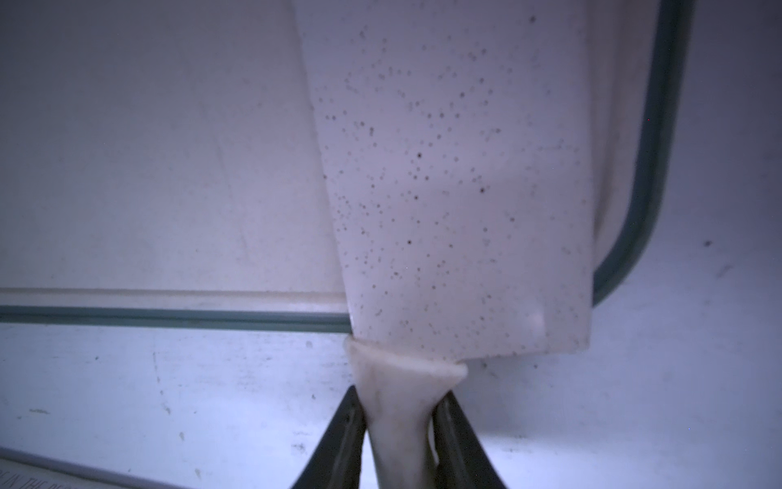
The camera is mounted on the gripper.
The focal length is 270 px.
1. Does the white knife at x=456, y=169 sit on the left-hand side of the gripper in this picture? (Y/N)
N
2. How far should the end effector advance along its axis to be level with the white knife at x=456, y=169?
0.9 centimetres
